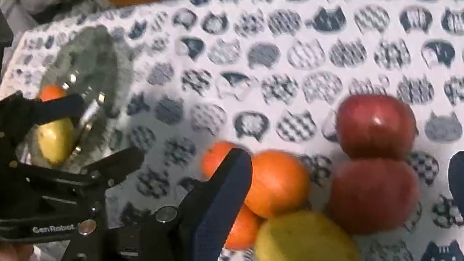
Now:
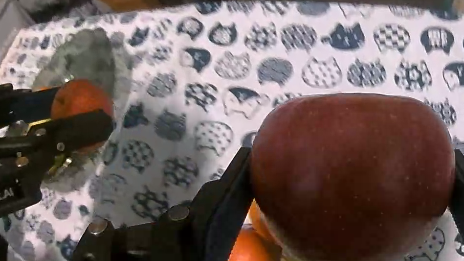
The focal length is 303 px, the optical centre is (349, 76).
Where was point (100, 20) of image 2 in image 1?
[101, 17]
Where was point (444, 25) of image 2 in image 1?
[423, 5]
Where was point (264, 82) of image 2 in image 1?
[253, 66]
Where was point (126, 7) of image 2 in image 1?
[126, 1]
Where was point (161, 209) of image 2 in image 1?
[162, 187]
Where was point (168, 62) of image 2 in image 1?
[166, 52]
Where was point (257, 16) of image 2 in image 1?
[246, 4]
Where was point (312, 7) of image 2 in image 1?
out of view
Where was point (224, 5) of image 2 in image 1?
out of view
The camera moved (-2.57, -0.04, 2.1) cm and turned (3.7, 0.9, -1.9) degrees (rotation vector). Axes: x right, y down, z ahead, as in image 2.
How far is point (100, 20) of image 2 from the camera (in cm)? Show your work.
Same point in image 1: (101, 17)
Lens distortion: too large to triangulate
Depth ~ 38.2 cm
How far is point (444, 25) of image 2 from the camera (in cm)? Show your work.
Same point in image 1: (423, 5)
Lens distortion: too large to triangulate
Depth ~ 34.3 cm
